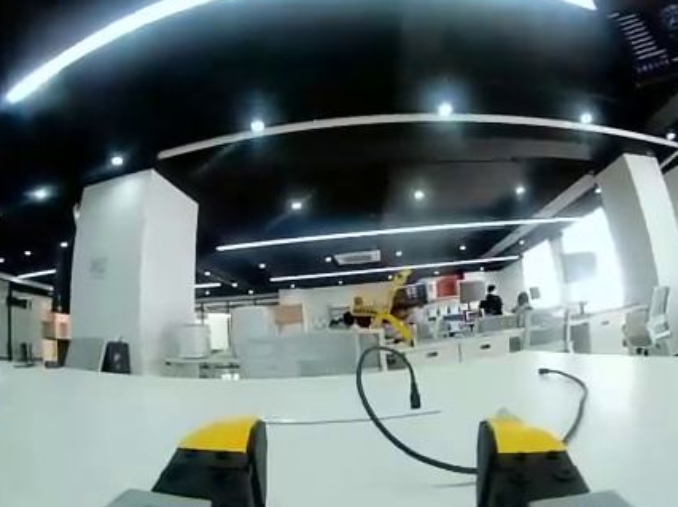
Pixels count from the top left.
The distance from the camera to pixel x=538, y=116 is 295 centimeters.
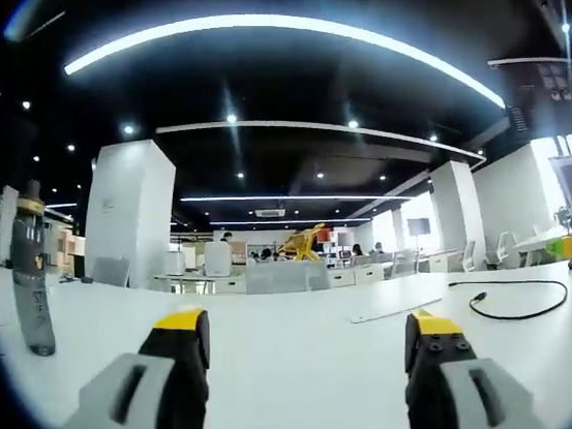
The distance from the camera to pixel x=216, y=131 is 319 centimeters.
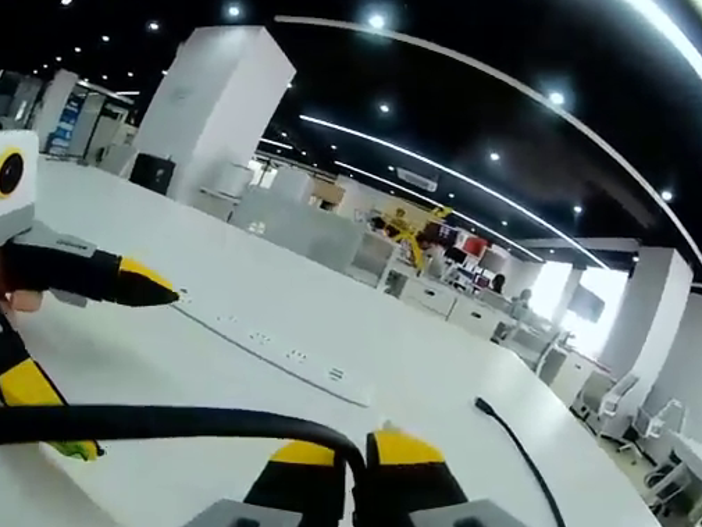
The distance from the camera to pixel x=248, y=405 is 19 centimeters.
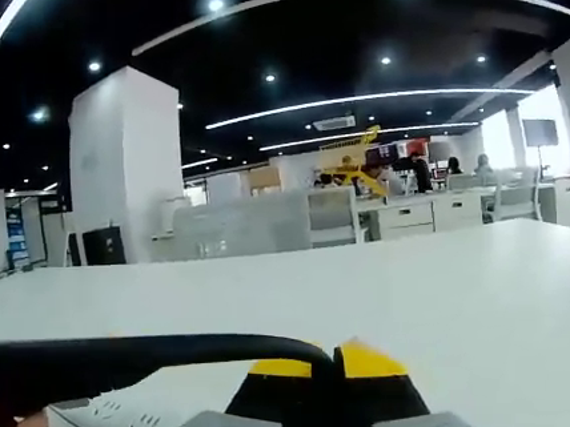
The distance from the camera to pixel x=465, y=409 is 11 centimeters.
